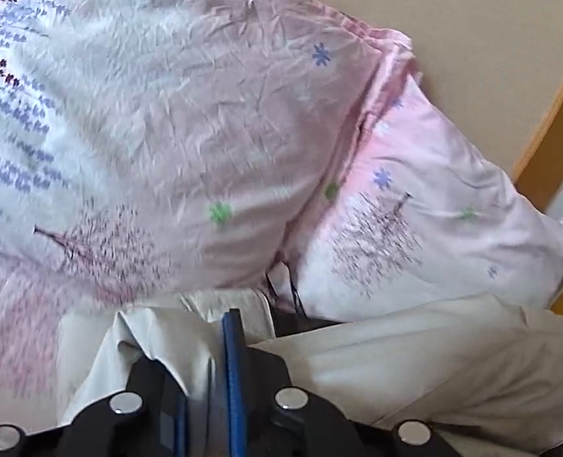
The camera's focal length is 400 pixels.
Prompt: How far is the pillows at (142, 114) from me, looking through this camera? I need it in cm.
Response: 34.0 centimeters

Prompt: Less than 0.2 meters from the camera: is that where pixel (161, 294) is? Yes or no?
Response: No

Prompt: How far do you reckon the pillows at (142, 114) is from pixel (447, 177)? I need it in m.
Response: 0.364 meters

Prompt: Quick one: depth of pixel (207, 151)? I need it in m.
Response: 0.376 meters

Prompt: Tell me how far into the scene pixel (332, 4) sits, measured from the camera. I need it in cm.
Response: 44.1 centimeters

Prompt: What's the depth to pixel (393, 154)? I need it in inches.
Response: 19.1 inches

